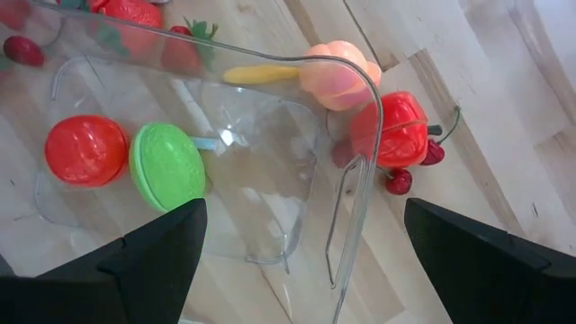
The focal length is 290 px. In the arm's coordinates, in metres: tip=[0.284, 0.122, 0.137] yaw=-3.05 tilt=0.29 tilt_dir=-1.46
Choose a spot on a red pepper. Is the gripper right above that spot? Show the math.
Red pepper: pixel (402, 149)
Going straight down, the gripper lands at: (300, 169)
Gap right in the picture ≈ 0.072 m
Gap up in the picture ≈ 0.019 m
Picture right, in the arm's axes = (cos(yaw), sin(yaw)) = (cos(-3.05), sin(-3.05)) = (-0.996, -0.091)
Picture up, in the arm's axes = (-sin(yaw), cos(yaw)) = (0.091, -0.996)
Move = gap right × picture right + gap up × picture up = 0.072 × (-0.996, -0.091) + 0.019 × (0.091, -0.996) = (-0.070, -0.025) m
Goal = tip + move = (0.284, 0.122) + (-0.070, -0.025) = (0.214, 0.097) m
Distance to move = √((-0.070)² + (-0.025)²) = 0.074 m
Lined up (within 0.02 m)? 0.074 ≥ 0.02, so no
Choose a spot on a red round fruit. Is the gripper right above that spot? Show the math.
Red round fruit: pixel (86, 145)
Going straight down, the gripper lands at: (300, 169)
Gap right in the picture ≈ -0.151 m
Gap up in the picture ≈ 0.022 m
Picture right, in the arm's axes = (cos(yaw), sin(yaw)) = (cos(-3.05), sin(-3.05)) = (-0.996, -0.091)
Picture up, in the arm's axes = (-sin(yaw), cos(yaw)) = (0.091, -0.996)
Move = gap right × picture right + gap up × picture up = -0.151 × (-0.996, -0.091) + 0.022 × (0.091, -0.996) = (0.152, -0.008) m
Goal = tip + move = (0.284, 0.122) + (0.152, -0.008) = (0.436, 0.114) m
Distance to move = √(0.152² + (-0.008)²) = 0.152 m
Lined up (within 0.02 m)? 0.152 ≥ 0.02, so no
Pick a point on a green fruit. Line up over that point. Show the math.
Green fruit: pixel (166, 166)
Going straight down, the gripper lands at: (300, 169)
Gap right in the picture ≈ -0.097 m
Gap up in the picture ≈ 0.008 m
Picture right, in the arm's axes = (cos(yaw), sin(yaw)) = (cos(-3.05), sin(-3.05)) = (-0.996, -0.091)
Picture up, in the arm's axes = (-sin(yaw), cos(yaw)) = (0.091, -0.996)
Move = gap right × picture right + gap up × picture up = -0.097 × (-0.996, -0.091) + 0.008 × (0.091, -0.996) = (0.097, 0.001) m
Goal = tip + move = (0.284, 0.122) + (0.097, 0.001) = (0.381, 0.123) m
Distance to move = √(0.097² + 0.001²) = 0.097 m
Lined up to begin with (within 0.02 m)? 0.097 ≥ 0.02, so no
